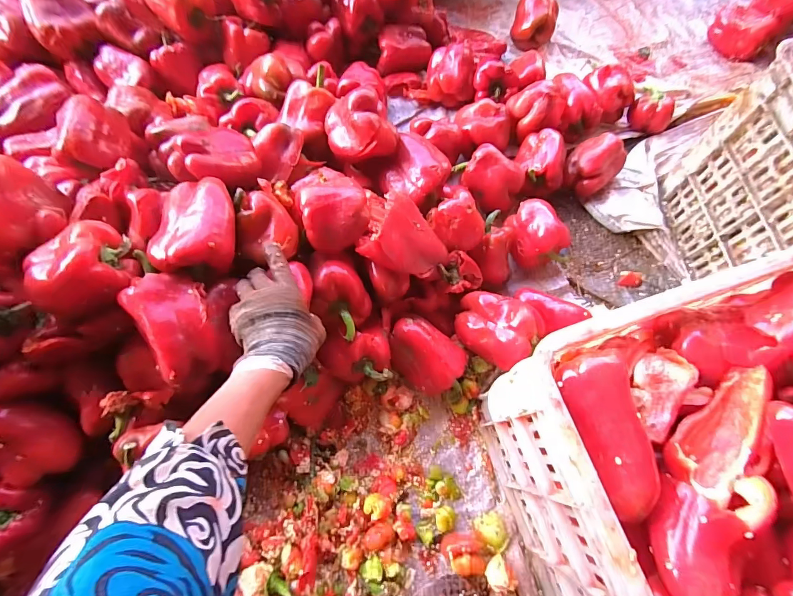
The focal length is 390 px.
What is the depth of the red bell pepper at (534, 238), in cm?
64.3
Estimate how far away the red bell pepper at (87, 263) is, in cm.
42.8
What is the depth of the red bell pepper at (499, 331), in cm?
55.8
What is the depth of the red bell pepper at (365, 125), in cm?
57.5
